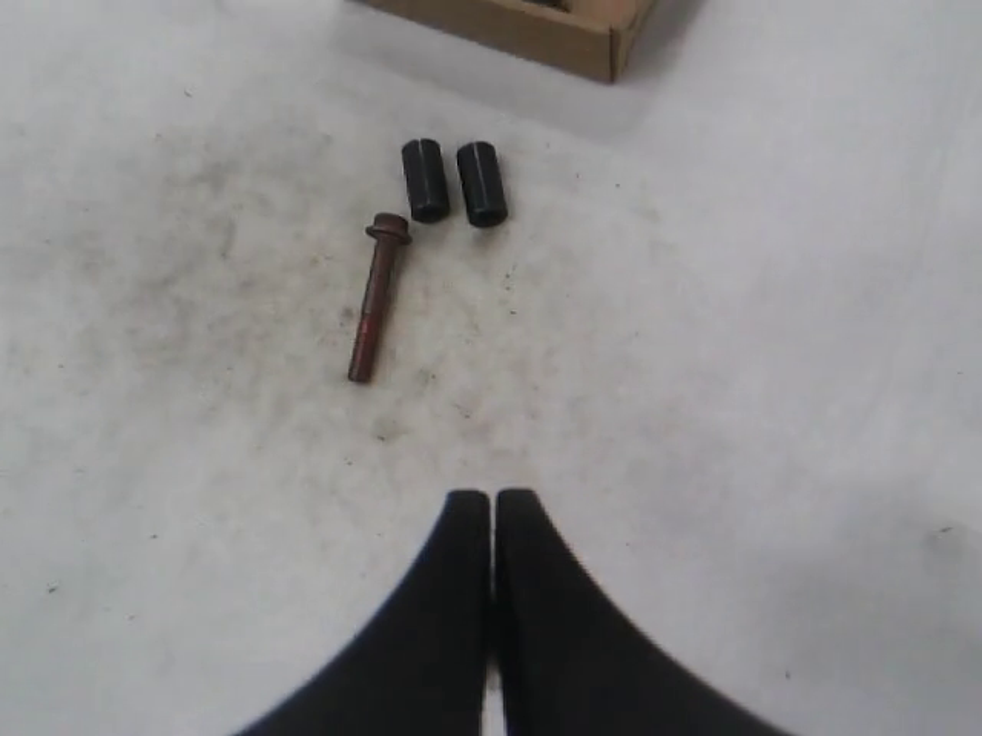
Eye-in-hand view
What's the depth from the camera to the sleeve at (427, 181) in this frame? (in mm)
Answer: 327 mm
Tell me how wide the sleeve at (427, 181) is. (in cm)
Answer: 1.7 cm
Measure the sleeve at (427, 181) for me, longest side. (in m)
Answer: 0.036 m
